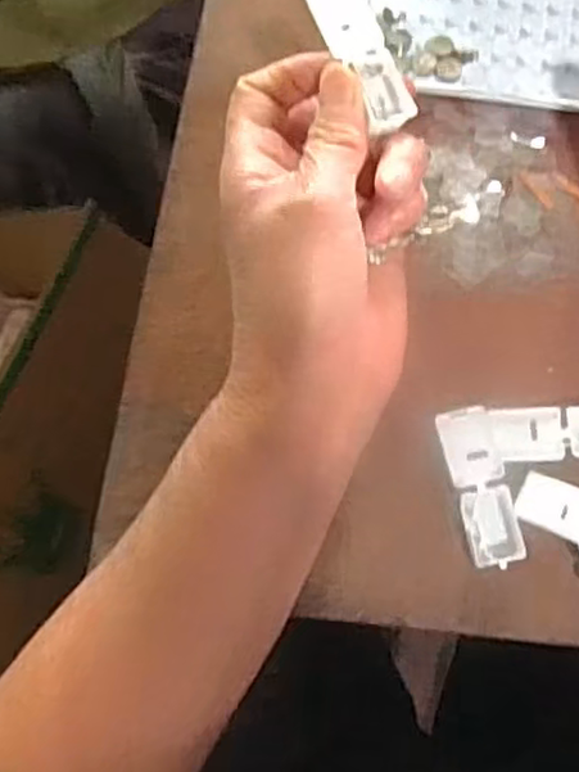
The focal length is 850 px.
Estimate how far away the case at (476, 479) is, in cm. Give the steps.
Endpoints: (461, 409), (504, 569)
Actual size ≈ 6.1 cm
Size in pixels = √((504 - 461)² + (569 - 409)²) = 166 px
Distance from the camera = focal length · actual size / size in pixels = 850 · 6.1 / 166 = 31.2 cm
